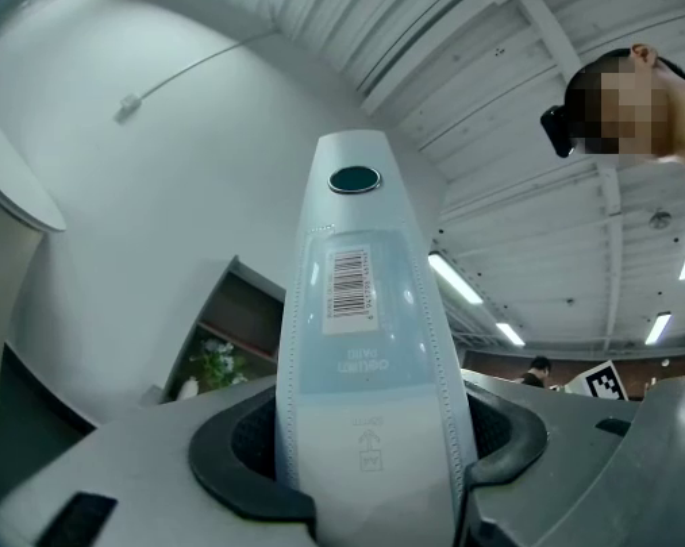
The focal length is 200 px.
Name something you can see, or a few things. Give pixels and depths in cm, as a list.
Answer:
- barcode label [351, 285]: 9.7 cm

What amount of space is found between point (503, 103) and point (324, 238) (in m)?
1.727

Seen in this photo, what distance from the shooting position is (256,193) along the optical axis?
900 mm

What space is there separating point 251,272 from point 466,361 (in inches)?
246.70

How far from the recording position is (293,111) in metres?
1.026

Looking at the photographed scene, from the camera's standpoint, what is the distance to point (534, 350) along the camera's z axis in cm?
322.2

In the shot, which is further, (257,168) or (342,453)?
(257,168)

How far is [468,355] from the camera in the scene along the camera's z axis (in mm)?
5024

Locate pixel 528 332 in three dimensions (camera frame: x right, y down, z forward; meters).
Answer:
(3.892, 1.291, 3.196)

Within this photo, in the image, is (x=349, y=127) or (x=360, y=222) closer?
(x=360, y=222)

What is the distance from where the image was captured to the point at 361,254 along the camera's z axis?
10.2cm

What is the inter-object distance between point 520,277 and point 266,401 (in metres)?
3.167

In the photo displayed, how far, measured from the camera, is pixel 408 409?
68mm

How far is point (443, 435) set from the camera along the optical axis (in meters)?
0.061

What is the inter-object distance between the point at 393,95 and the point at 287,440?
1856 millimetres

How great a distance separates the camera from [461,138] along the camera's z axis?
4.128 feet

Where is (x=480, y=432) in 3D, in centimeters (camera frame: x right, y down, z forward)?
(5.7, 7.0, 6.3)

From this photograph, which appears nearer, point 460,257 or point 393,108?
point 393,108
